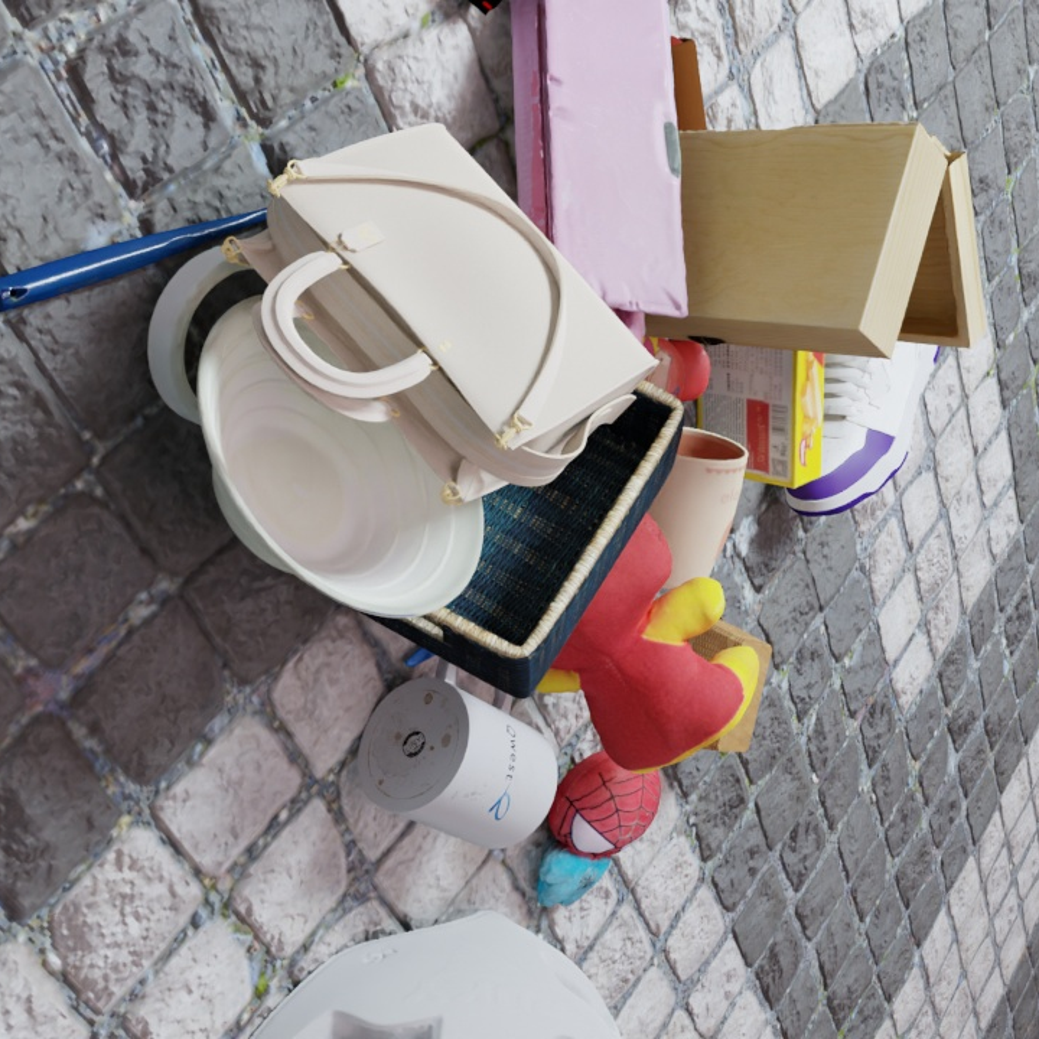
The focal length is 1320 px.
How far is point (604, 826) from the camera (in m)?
0.941
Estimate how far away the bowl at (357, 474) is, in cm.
66.2
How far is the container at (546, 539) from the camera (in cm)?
75.9
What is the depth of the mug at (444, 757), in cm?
83.0
